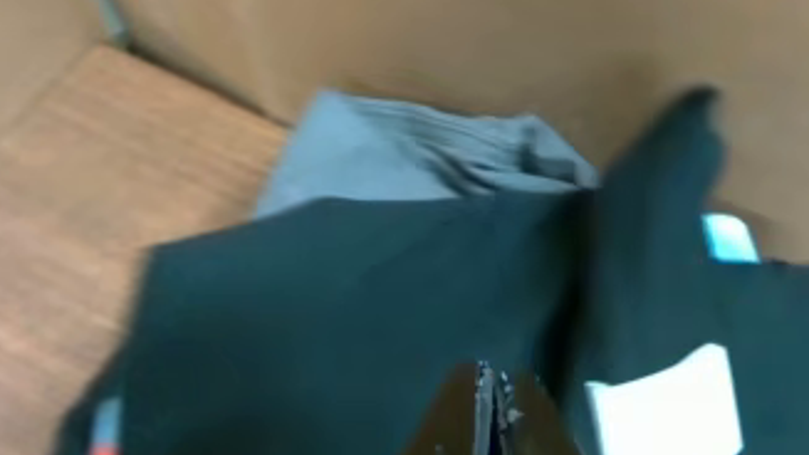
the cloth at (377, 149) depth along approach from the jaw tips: 208 millimetres
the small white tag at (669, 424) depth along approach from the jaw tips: 84 millimetres
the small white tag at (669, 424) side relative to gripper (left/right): Right
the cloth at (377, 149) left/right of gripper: Left
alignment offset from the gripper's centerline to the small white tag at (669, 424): Right 46 millimetres, down 94 millimetres
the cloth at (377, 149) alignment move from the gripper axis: Left 47 millimetres, down 78 millimetres
